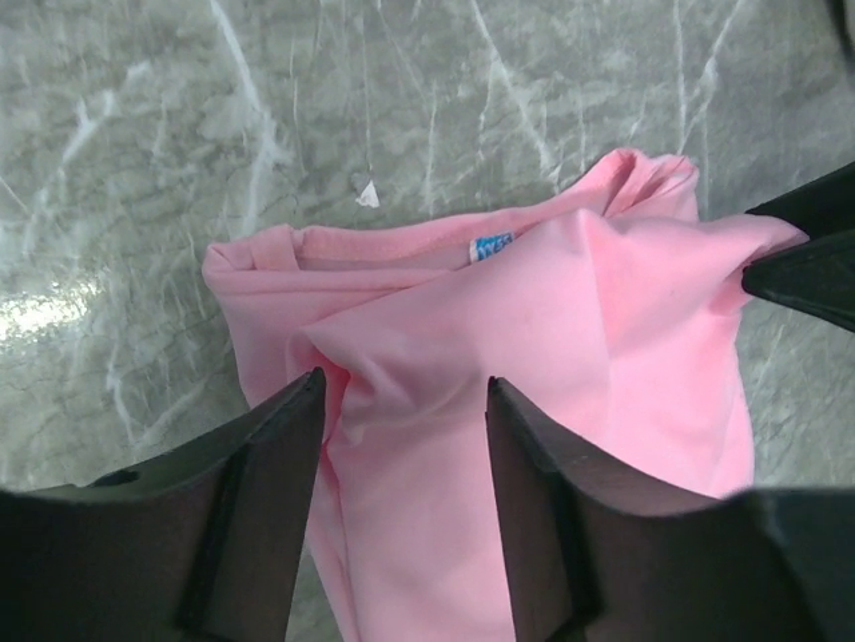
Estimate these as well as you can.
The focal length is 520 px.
Q: Does the end effector have to travel left to line up with the pink cloth @ column 604, row 313? Format: JSON
A: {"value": false}
Q: Would a 4 inches advance of the TCP along its approach vector fall short of the pink cloth @ column 604, row 313? Format: JSON
A: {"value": false}
